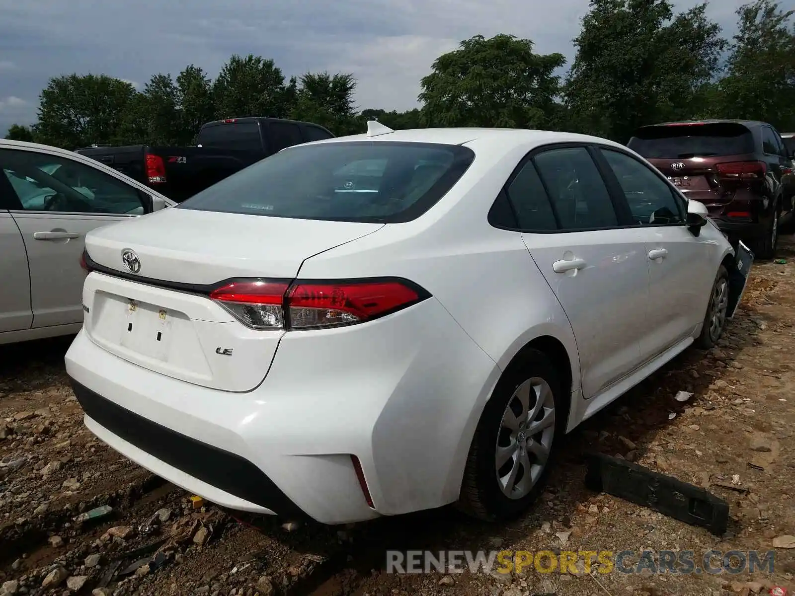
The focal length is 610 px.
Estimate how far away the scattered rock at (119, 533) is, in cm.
242.8
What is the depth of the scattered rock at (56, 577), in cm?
216.0
